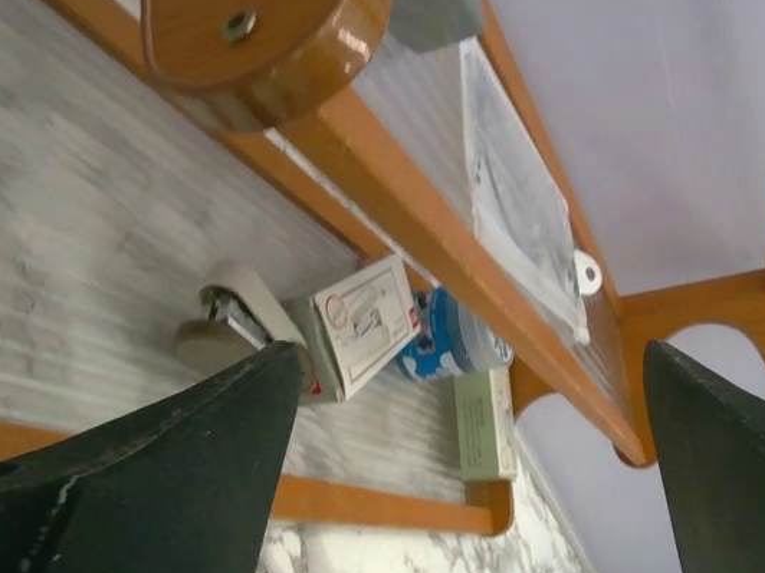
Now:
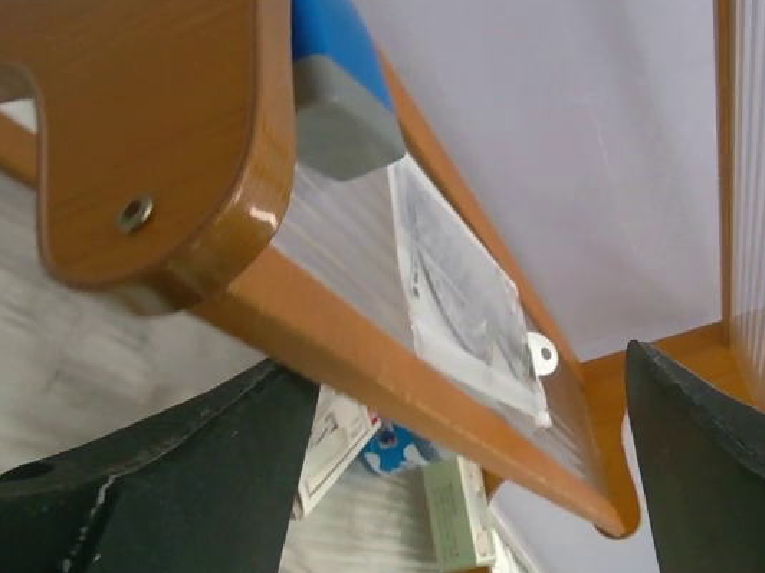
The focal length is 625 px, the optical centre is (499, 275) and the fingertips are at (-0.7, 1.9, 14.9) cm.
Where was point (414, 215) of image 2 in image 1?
[482, 106]
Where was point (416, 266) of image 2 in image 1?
[480, 153]
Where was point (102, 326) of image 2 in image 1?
[169, 197]
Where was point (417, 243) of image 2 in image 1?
[482, 133]
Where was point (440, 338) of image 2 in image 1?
[498, 227]
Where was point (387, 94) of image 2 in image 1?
out of view
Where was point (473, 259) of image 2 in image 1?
[531, 164]
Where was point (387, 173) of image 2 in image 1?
[459, 58]
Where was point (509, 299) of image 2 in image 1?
[560, 212]
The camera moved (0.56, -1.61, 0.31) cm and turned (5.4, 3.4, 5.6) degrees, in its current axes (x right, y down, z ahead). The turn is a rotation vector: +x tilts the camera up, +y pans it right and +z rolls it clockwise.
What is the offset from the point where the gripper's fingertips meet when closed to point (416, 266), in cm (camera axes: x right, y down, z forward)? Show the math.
In image 1: (480, 153)
Lens distortion: small
Corrected for the turn = (480, 153) rotated by (-5.4, -3.4, -5.6) degrees = (434, 217)
Shift in y = 217 - 266 = -49 px
Pixels from centre = 217 - 275 = -58 px
Depth = (focal length × move down - pixels from centre × move ahead) / shift = (625 × (-1.61) - (-58) × 0.31) / (-49) = (-1006.25 - (-17.98)) / (-49) = -988.27 / (-49) = 20.2 cm
Right of the camera = (x - centre x) × depth / focal length = (416 - 499) × 20.2 / 625 = -2.7 cm
Down from the camera = (y - centre y) × depth / focal length = (266 - 275) × 20.2 / 625 = -0.3 cm
Offset = (right, down, depth) - fingertips = (-2.7, -0.3, 20.2) - (-0.7, 1.9, 14.9) = (-2.0, -2.2, 5.3) cm
If I closed now, would that point be between the fingertips? no
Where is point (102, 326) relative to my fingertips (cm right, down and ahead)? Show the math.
In image 1: (169, 197)
Lens distortion: small
Corrected for the turn = (169, 197) rotated by (-5.4, -3.4, -5.6) degrees = (118, 290)
Shift in y = 290 - 326 = -36 px
Pixels from centre = 290 - 275 = 15 px
Depth = (focal length × move down - pixels from centre × move ahead) / shift = (625 × (-1.61) - 15 × 0.31) / (-36) = (-1006.25 - 4.65) / (-36) = -1010.9 / (-36) = 28.1 cm
Right of the camera ≈ -18.0 cm
Down from the camera ≈ 2.3 cm
Offset = (right, down, depth) - fingertips = (-18.0, 2.3, 28.1) - (-0.7, 1.9, 14.9) = (-17.3, 0.4, 13.2) cm
If I closed now, would that point be between the fingertips? no
